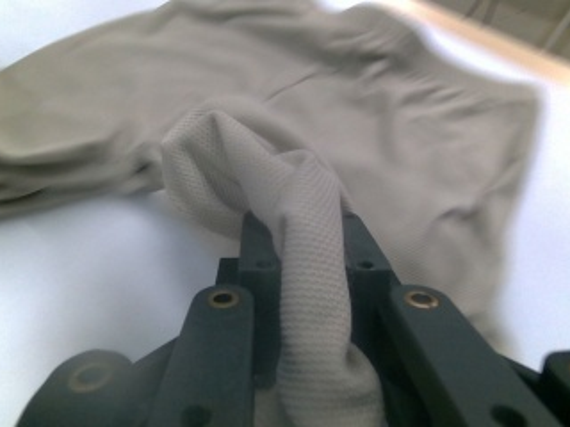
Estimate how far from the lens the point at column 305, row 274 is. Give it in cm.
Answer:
7.9 centimeters.
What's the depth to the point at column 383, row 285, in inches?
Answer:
3.2 inches.
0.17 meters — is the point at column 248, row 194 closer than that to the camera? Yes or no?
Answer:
Yes.
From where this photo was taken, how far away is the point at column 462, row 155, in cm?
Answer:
26.5 centimeters.
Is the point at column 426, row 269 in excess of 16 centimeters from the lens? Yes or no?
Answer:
Yes.
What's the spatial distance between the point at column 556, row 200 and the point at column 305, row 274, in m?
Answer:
0.242 meters.
